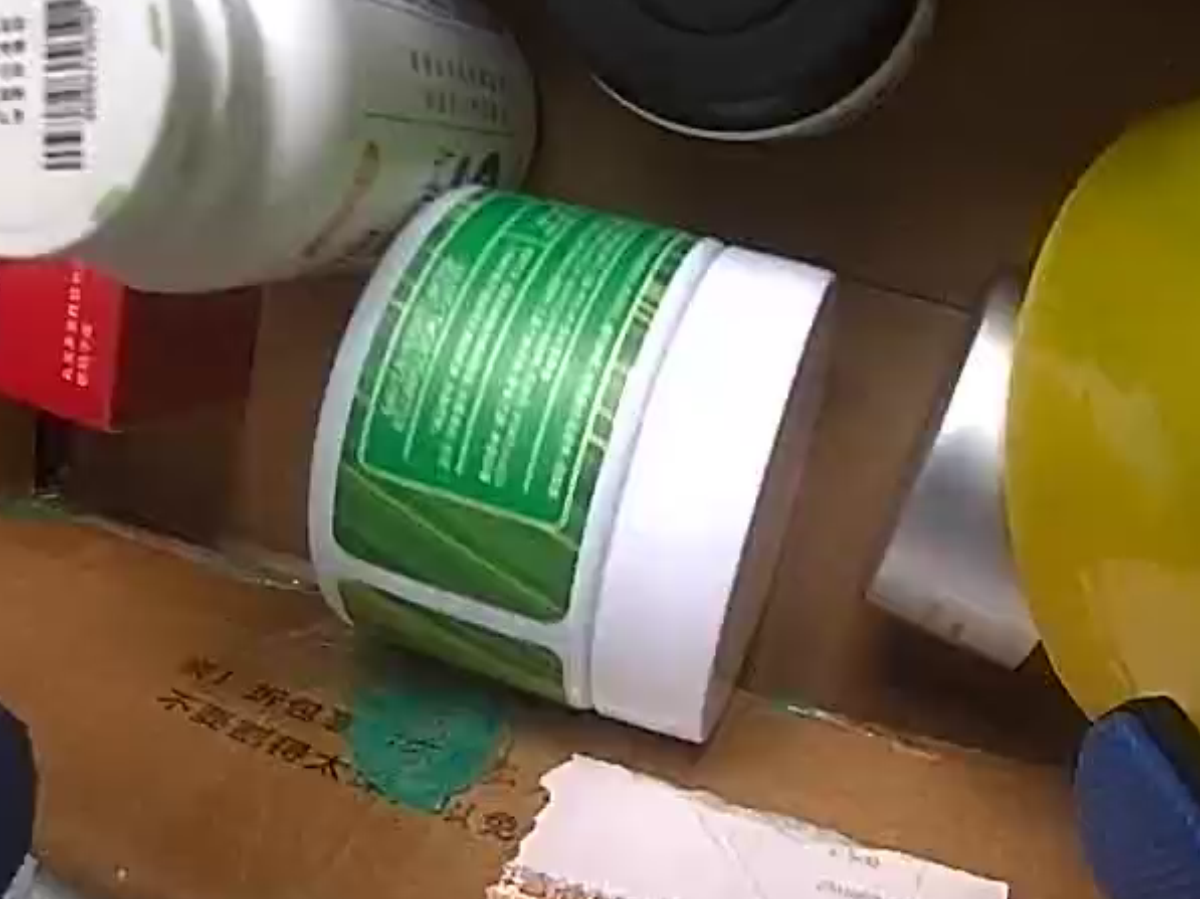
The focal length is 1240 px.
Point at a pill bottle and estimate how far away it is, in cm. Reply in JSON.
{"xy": [563, 429], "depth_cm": 14.0}
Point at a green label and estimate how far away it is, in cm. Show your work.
Position in the image: (519, 312)
Opposite edges: (432, 585), (562, 205)
Span in pixels = √((562 - 432)² + (585 - 205)²) = 402 px
True span ≈ 5.0 cm
Depth = focal length · true span / span in pixels = 1240 · 5.0 / 402 = 15.4 cm
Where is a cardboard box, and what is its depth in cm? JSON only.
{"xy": [149, 620], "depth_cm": 19.1}
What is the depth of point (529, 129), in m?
0.189
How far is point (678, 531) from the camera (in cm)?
13.6
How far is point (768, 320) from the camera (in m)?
0.140
